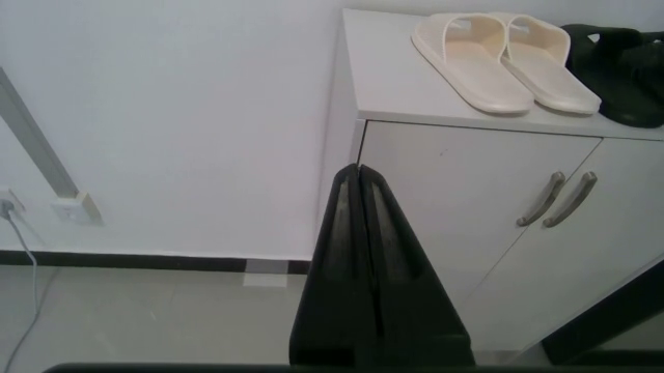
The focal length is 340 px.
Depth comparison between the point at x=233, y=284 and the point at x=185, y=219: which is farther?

The point at x=233, y=284.

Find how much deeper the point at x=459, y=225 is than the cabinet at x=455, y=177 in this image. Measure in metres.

~0.056 m.

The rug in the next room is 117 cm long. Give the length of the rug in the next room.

The rug in the next room is 117 cm long.

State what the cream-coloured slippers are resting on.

The cream-coloured slippers are on top of the white cabinet.

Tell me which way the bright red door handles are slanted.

The handles are silvery, not red.

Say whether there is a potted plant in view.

No, there is no potted plant in view.

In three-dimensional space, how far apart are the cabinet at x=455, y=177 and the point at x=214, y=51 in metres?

~0.375 m.

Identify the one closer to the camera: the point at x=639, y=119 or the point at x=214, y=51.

The point at x=639, y=119.

